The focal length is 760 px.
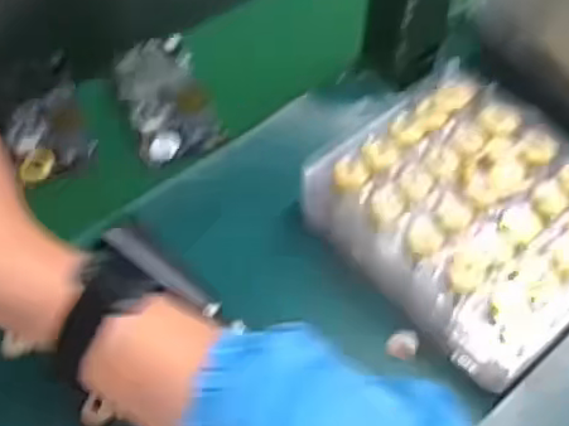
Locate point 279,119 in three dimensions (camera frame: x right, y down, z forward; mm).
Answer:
(-4, -68, 548)

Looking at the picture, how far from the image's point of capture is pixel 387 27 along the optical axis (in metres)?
0.532

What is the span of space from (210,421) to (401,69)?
319 mm

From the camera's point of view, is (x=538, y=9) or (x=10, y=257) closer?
(x=10, y=257)

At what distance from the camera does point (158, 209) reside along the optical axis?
1.693 feet

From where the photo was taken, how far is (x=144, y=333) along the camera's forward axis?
339 mm

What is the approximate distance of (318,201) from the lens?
48.6cm

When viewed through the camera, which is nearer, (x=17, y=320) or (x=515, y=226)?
(x=17, y=320)

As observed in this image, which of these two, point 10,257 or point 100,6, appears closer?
point 10,257

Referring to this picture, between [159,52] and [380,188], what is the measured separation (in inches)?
9.75

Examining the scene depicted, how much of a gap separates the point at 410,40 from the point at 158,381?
317 millimetres

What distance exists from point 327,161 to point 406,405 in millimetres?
192

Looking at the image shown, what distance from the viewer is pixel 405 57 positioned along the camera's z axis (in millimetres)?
547

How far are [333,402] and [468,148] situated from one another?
224 mm

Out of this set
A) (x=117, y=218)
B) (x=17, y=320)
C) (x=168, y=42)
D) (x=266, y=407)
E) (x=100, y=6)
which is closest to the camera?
(x=266, y=407)

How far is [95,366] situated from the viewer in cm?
35.0

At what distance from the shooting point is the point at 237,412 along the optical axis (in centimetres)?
32.4

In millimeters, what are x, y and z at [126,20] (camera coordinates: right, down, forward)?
(-189, -231, 903)

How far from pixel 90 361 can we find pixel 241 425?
81mm

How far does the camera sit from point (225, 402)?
326 mm

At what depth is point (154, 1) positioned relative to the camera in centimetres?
90.8

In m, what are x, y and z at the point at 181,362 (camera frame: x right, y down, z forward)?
(-0.046, 0.066, 0.336)

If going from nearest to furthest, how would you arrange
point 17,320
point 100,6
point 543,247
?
point 17,320 < point 543,247 < point 100,6
